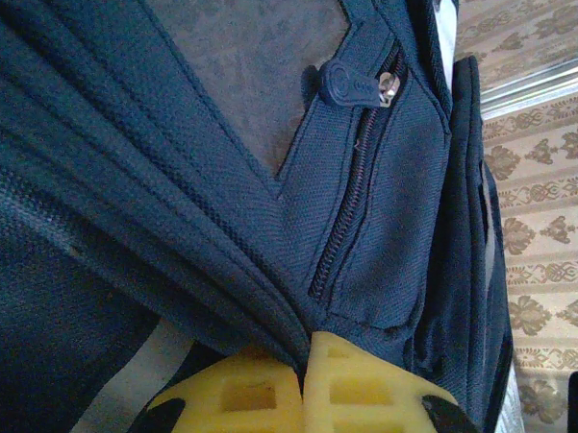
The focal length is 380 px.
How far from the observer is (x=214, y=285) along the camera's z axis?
70 millimetres

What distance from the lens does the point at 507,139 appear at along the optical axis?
69.8cm

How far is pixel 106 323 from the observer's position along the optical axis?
75mm

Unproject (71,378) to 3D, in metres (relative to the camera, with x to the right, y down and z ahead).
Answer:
(-0.042, 0.031, 0.072)

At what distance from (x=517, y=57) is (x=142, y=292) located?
2.353 ft

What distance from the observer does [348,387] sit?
0.071 metres

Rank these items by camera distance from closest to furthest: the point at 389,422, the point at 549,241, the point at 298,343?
1. the point at 389,422
2. the point at 298,343
3. the point at 549,241

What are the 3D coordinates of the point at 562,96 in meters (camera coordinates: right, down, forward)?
(0.481, -0.212, 0.645)

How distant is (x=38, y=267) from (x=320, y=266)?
3.12 inches

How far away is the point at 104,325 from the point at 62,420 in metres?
0.019

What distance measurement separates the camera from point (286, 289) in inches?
3.41

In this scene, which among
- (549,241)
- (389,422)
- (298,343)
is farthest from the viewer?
(549,241)

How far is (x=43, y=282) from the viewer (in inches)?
2.61

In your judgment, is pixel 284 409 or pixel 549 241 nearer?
pixel 284 409

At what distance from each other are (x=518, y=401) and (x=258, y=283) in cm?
68.5

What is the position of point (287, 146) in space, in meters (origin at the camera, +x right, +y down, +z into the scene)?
(-0.001, -0.024, 0.126)

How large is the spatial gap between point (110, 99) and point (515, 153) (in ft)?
2.547

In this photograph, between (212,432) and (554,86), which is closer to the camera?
(212,432)

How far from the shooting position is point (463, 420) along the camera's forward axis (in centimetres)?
5.6

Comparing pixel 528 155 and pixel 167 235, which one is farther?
pixel 528 155

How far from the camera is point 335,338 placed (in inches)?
3.38

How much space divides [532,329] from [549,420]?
0.145 metres

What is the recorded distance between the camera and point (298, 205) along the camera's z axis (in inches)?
4.70
